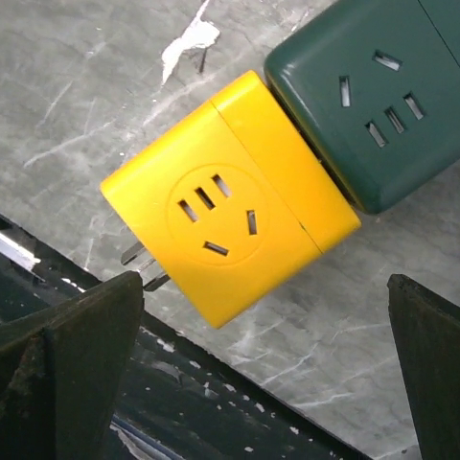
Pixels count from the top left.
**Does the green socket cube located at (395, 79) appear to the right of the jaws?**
yes

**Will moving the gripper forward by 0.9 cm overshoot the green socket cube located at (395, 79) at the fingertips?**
no

